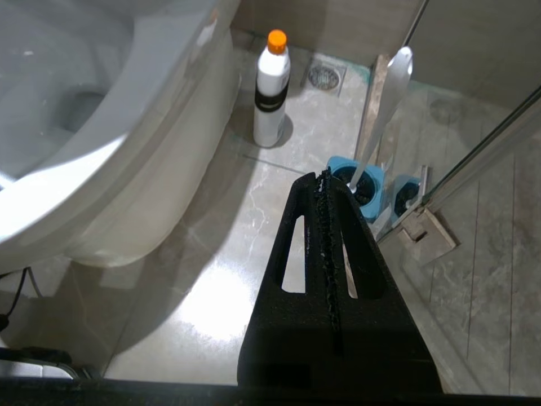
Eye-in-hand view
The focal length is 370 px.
Input: In the camera's frame, with x right, y down, z forward, what is the (x, y, z) position of the white bottle in centimeters?
Output: (-1.5, -23.0, 61.7)
